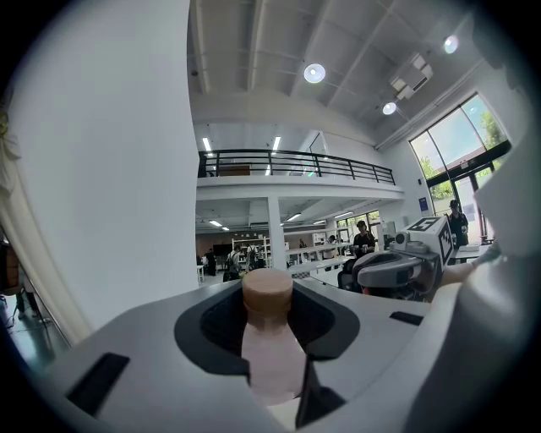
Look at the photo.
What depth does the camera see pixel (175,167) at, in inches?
17.2

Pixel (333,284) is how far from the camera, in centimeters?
154.7

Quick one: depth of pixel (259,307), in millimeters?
79

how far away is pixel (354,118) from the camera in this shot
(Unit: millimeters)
3887

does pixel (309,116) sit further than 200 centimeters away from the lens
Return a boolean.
true

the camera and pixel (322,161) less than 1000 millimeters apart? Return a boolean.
false

